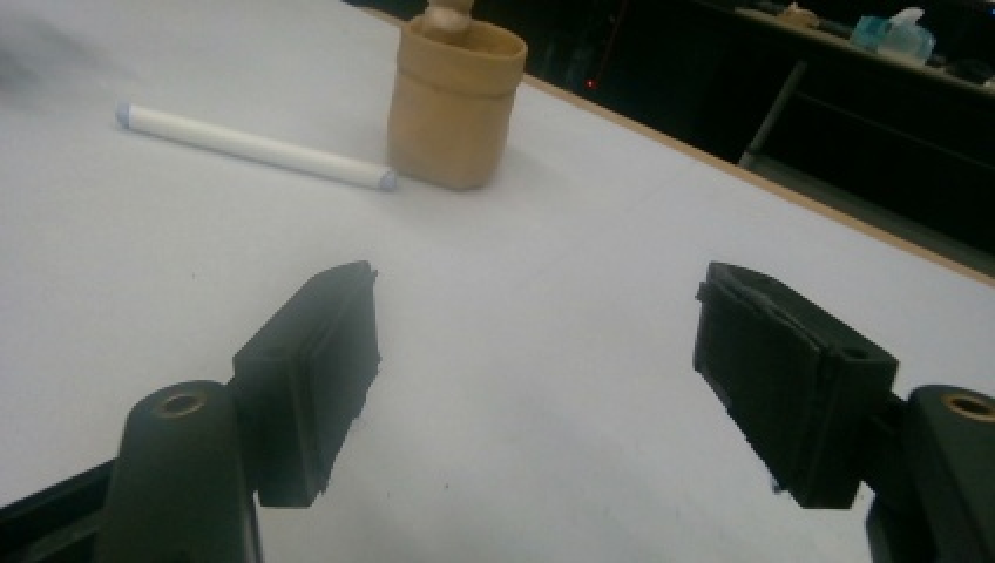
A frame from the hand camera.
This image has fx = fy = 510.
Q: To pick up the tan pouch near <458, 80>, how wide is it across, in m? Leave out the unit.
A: 0.061
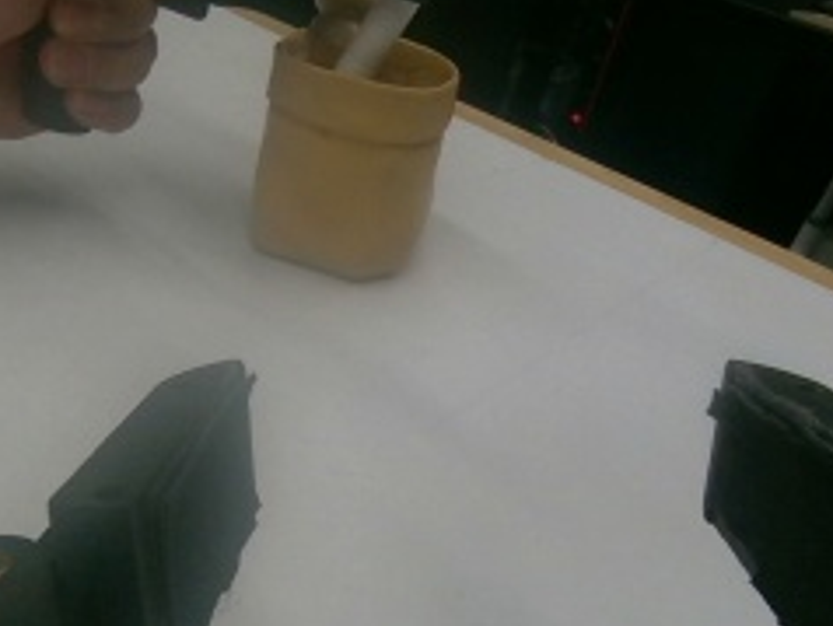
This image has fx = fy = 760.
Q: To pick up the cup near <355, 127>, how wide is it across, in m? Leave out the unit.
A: 0.064
